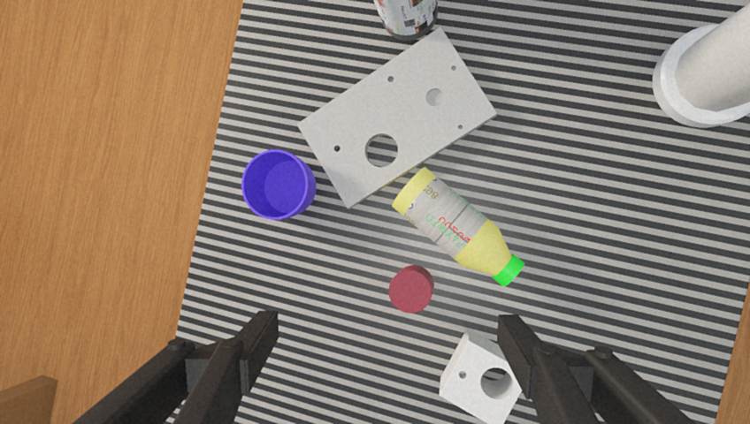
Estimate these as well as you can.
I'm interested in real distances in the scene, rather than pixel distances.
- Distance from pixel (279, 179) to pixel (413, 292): 192 millimetres
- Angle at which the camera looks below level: 80 deg
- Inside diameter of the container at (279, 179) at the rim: 66 millimetres
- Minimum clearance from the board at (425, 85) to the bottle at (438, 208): 9 millimetres
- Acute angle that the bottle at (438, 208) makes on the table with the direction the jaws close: 40 deg
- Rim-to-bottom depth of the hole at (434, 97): 5 millimetres
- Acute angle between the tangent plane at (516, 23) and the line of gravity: 90 deg
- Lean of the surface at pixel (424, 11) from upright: 0 deg
